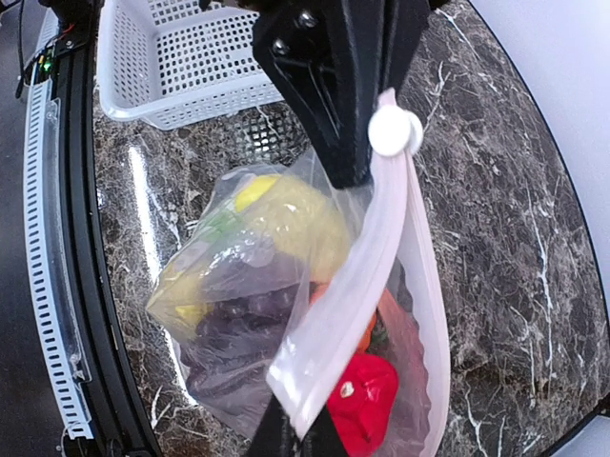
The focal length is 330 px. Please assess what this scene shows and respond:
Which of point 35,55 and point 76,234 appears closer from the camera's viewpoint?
point 76,234

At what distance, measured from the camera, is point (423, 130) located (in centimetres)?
40.7

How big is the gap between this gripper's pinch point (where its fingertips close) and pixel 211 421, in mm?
292

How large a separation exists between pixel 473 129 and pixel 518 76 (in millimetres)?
201

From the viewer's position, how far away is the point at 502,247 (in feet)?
1.251

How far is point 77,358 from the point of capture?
1.020 feet

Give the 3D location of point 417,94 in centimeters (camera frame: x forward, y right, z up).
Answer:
(42.0, 17.5, 19.3)

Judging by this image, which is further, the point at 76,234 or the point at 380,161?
the point at 76,234

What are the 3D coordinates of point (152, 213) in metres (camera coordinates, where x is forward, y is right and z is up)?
(0.359, -0.169, 0.018)

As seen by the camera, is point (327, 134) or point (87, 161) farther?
point (87, 161)

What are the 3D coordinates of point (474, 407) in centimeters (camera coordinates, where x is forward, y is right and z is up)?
(33.6, 23.0, -22.9)

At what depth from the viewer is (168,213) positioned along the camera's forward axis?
14.19 inches

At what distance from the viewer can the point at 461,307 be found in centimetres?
36.1

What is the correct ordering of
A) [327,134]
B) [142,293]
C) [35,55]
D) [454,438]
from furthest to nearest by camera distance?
[35,55] > [142,293] > [327,134] > [454,438]

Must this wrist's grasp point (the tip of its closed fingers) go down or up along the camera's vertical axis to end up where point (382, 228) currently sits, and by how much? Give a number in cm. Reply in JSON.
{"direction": "up", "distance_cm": 5.2}

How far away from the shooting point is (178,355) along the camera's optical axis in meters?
0.327

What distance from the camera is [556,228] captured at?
1.294ft

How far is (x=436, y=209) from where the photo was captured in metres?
0.384

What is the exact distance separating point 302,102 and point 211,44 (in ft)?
1.264

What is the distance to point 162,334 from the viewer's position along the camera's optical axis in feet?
1.087

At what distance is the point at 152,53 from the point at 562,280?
2.293 feet

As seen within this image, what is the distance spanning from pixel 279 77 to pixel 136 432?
0.134 m

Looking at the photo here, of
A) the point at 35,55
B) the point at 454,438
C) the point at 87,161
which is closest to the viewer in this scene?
the point at 454,438

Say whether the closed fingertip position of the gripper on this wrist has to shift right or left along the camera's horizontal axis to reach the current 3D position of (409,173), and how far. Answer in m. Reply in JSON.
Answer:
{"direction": "right", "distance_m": 0.035}

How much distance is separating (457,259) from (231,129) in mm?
326

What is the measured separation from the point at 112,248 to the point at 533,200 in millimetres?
580

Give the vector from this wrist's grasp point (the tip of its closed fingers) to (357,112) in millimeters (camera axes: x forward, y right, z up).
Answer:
(5, 19, 89)
